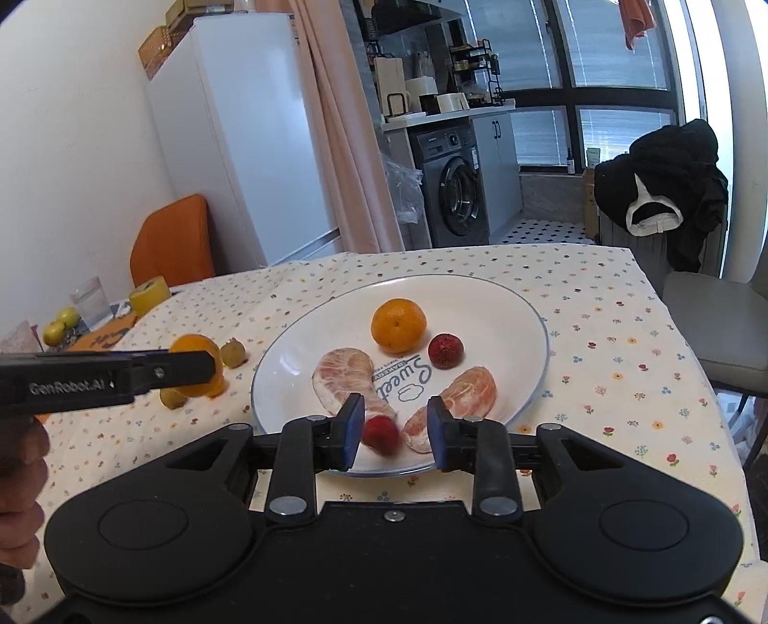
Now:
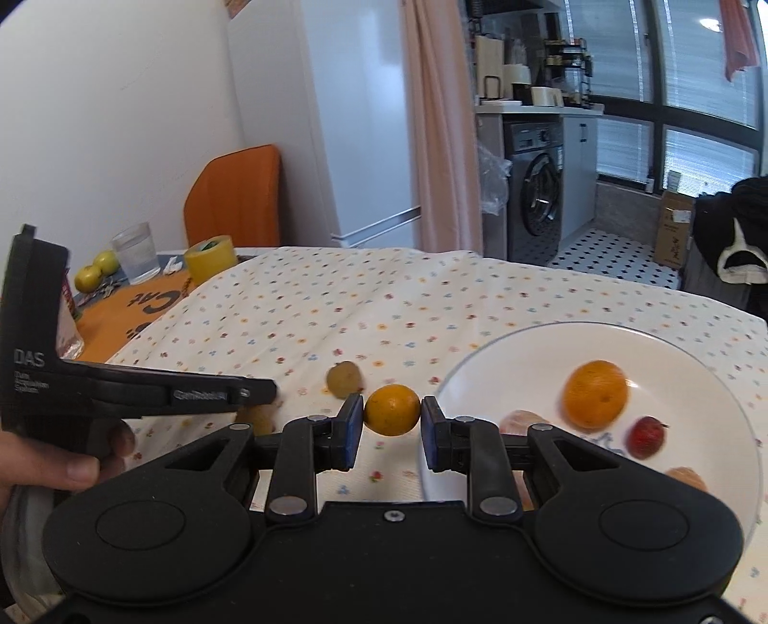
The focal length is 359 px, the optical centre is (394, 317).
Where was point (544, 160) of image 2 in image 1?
[457, 162]
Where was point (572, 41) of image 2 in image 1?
[477, 44]
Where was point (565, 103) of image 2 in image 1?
[473, 105]
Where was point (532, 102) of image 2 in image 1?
[439, 110]
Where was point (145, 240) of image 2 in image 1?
[97, 292]
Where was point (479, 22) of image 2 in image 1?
[377, 45]
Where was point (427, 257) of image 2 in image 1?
[308, 262]
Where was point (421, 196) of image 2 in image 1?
[337, 217]
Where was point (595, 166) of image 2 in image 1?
[515, 159]
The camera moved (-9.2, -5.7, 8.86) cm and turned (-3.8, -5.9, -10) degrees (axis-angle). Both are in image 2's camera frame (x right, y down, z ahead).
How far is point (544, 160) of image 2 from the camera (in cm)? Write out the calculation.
Match in image 1: (457, 162)
Lens distortion: too large to triangulate
Estimated depth ≈ 154.4 cm
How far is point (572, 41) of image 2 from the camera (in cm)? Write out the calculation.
Match in image 1: (477, 44)
Lens distortion: too large to triangulate
Estimated depth ≈ 171.9 cm
